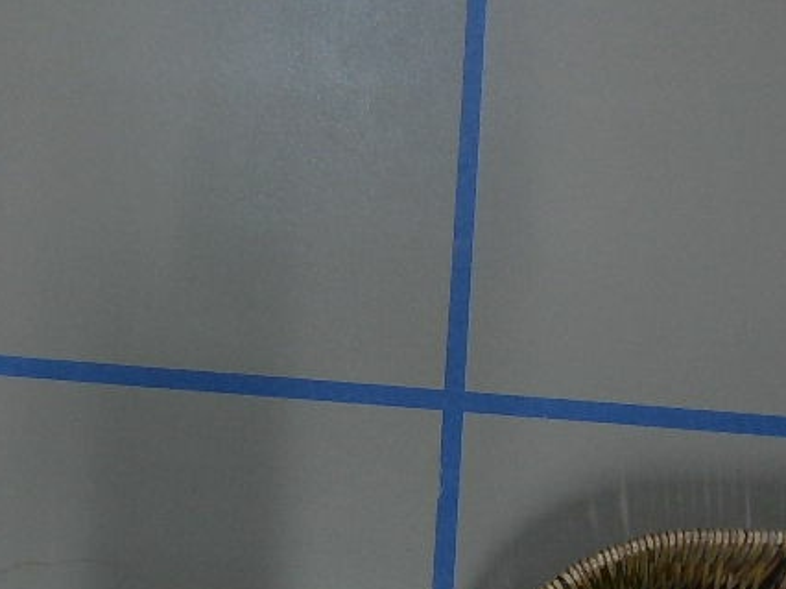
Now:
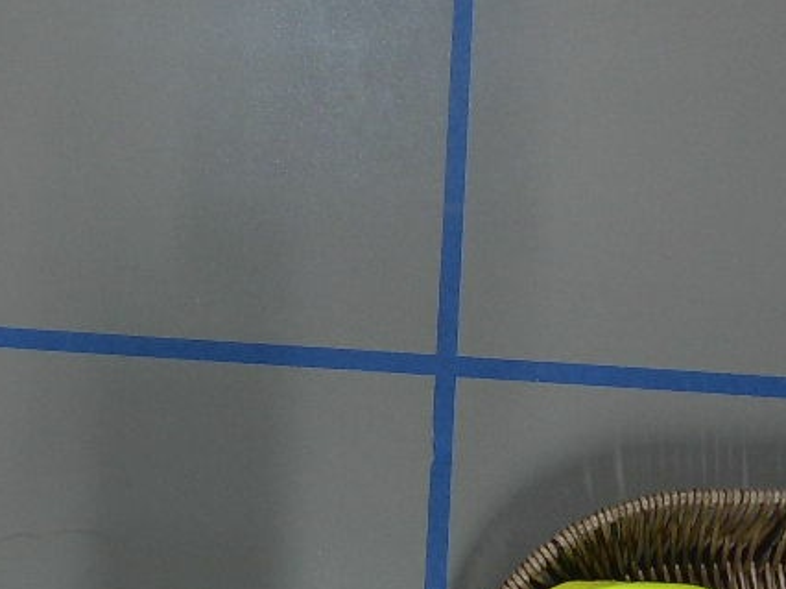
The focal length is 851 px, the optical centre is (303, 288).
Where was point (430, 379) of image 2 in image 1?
[438, 414]
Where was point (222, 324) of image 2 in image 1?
[232, 355]
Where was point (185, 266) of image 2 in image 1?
[196, 298]
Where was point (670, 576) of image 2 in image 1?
out of view
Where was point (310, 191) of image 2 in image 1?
[321, 225]
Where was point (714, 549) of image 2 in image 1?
[718, 586]
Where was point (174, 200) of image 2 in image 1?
[186, 232]
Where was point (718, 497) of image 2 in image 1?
[723, 537]
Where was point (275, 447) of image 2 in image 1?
[284, 480]
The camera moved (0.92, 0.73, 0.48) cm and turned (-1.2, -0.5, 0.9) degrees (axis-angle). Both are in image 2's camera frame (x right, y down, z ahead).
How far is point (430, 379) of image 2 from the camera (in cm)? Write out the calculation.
Same point in image 1: (438, 414)
Lens distortion: small
Corrected for the turn = (438, 414) rotated by (1.2, 0.5, -0.9) degrees = (447, 394)
Disparity in x = 447 - 430 = 17 px
Pixels from centre = 447 - 303 = 144 px
Depth = (focal length * move right - pixels from centre * move ahead) / disparity = (851 * 0.92 - 144 * 0.48) / 17 = (782.92 - 69.12) / 17 = 713.8 / 17 = 42.0 cm
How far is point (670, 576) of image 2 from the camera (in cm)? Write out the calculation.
Same point in image 1: out of view, so can't triangulate
Estimated depth ~ 38.9 cm
